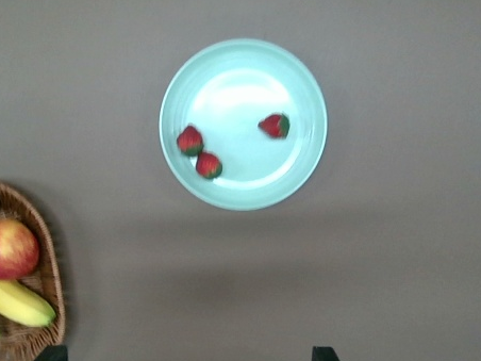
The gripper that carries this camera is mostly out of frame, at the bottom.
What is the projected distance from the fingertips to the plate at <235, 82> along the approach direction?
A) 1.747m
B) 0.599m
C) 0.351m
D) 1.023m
C
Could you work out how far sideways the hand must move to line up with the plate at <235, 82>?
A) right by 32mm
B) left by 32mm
A
